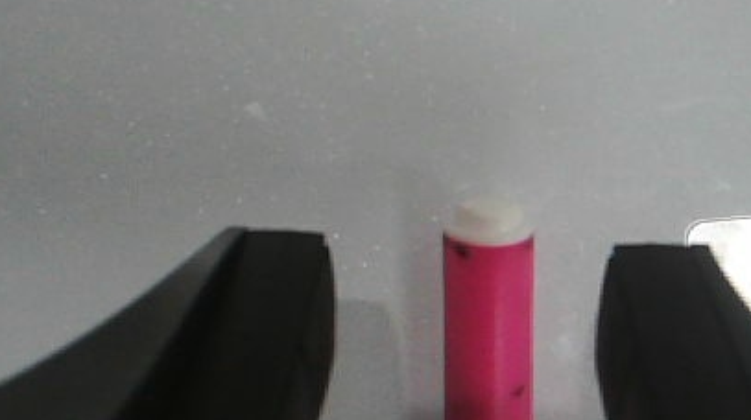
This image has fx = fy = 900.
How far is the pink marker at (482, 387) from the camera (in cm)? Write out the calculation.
True size ≈ 1.5 cm
Opposite edges: (445, 387), (532, 387)
Apparent size = 532 - 445 = 87 px
Depth = focal length · true size / apparent size = 900 · 1.5 / 87 = 15.5 cm
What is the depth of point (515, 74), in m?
0.163
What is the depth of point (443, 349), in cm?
16.0
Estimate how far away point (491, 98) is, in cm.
16.3
